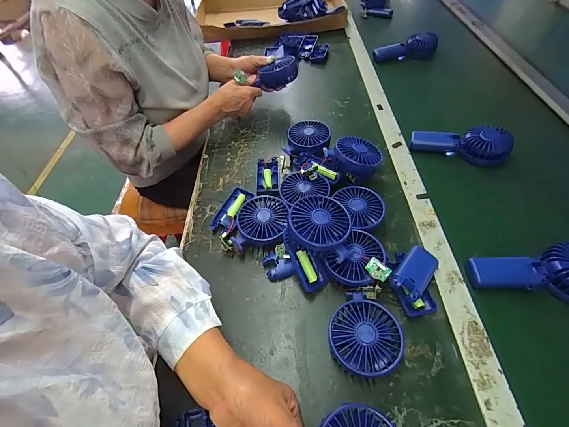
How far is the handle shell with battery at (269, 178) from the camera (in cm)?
57.7
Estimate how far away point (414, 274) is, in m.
0.407
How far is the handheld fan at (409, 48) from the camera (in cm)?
89.1
